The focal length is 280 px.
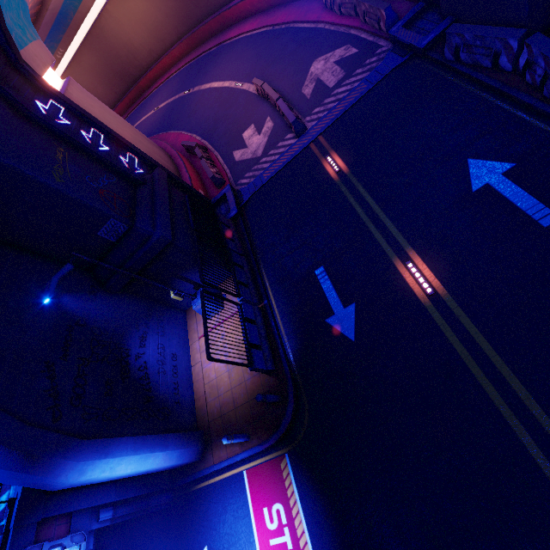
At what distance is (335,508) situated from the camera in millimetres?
7082

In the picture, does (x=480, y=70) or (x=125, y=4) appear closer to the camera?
(x=480, y=70)

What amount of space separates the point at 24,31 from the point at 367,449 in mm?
19996

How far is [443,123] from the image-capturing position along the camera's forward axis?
9.13 metres

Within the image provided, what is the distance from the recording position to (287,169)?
520 inches

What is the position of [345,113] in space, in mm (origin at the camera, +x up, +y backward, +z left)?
(7179, -12188, -3104)

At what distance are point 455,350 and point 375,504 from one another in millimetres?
4187

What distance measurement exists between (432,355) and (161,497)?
34.8ft

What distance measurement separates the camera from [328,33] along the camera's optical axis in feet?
50.2

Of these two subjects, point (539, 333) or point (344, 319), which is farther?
point (344, 319)

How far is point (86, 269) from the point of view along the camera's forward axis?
10.6 meters

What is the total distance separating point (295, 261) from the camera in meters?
10.9

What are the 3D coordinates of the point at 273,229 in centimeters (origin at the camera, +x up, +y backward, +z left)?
(206, -1230, 6)

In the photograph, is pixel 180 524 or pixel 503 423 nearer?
pixel 503 423

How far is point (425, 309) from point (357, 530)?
5.71 meters

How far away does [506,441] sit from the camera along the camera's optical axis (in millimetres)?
5688

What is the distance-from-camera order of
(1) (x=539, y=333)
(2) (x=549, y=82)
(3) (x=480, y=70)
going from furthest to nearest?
(3) (x=480, y=70)
(2) (x=549, y=82)
(1) (x=539, y=333)

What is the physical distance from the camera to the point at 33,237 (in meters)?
9.03

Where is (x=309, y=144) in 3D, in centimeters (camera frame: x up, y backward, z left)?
(610, -1288, -163)

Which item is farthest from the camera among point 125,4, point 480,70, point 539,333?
point 125,4

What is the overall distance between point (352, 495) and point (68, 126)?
1473cm

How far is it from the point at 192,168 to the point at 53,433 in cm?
1561

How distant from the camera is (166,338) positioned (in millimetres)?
11867
